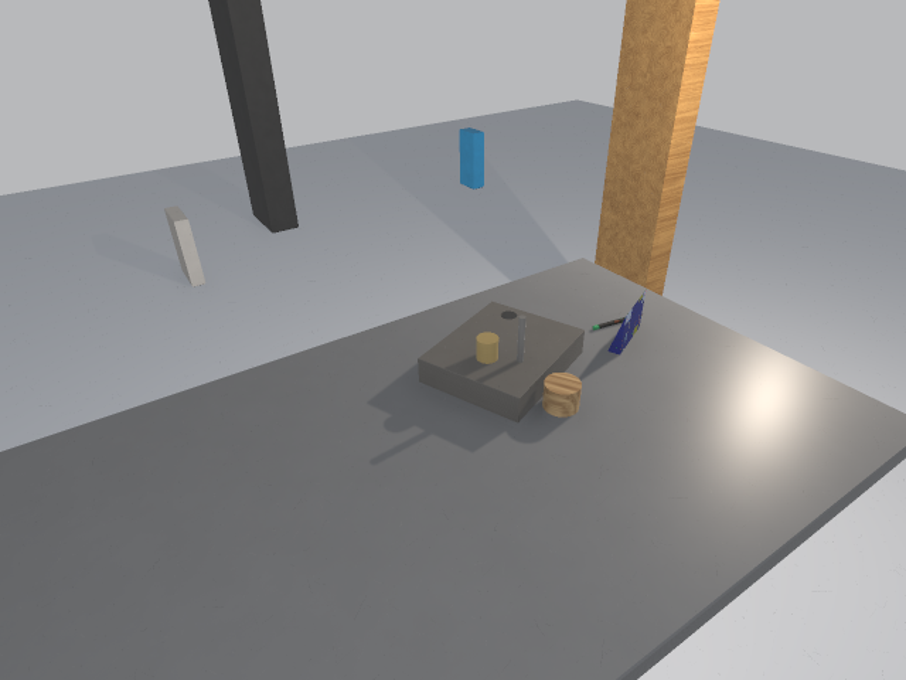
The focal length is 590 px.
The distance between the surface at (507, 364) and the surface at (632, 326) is 22.7 cm.
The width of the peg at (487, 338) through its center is 3.0 cm.
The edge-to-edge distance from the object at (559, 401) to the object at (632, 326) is 13.0 cm.
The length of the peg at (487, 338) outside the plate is 3.1 cm.
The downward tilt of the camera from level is 33 degrees.
